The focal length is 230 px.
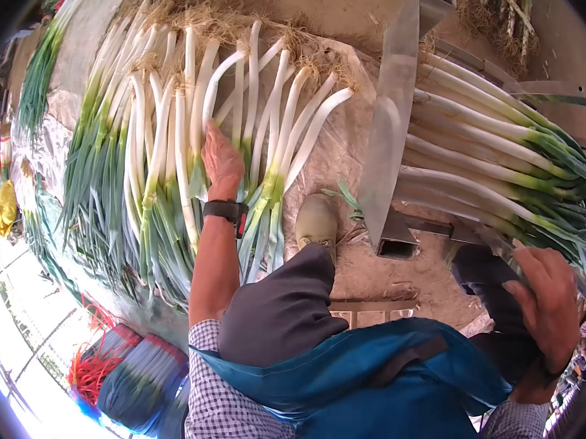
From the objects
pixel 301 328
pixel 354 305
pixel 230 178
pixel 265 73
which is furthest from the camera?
pixel 354 305

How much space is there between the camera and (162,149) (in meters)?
0.42

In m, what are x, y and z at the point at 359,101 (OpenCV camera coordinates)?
(0.154, -0.280, 0.464)

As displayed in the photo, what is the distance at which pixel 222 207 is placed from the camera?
353 millimetres

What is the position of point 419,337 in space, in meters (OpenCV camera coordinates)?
(0.185, 0.175, 0.260)

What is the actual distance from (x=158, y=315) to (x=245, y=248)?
0.71m

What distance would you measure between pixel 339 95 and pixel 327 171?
0.19m

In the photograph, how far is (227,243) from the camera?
34.5cm

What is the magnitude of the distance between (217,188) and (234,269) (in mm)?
142

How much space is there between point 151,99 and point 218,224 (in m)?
0.38

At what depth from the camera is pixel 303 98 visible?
1.562 ft

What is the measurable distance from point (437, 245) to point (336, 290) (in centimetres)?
34.3

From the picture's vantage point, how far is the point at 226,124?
1.664 feet

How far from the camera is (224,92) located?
44.4cm

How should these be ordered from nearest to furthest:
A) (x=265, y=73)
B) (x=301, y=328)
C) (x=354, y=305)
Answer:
(x=301, y=328) < (x=265, y=73) < (x=354, y=305)

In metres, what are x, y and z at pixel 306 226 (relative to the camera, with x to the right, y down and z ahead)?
(0.032, 0.018, 0.558)

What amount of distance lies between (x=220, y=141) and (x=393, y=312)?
733 millimetres

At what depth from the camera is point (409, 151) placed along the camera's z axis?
26.4 centimetres

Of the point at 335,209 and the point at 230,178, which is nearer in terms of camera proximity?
the point at 230,178

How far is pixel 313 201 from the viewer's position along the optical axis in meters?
0.53

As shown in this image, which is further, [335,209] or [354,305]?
[354,305]

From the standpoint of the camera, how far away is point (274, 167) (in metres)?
0.48

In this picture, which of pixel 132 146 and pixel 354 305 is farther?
pixel 354 305
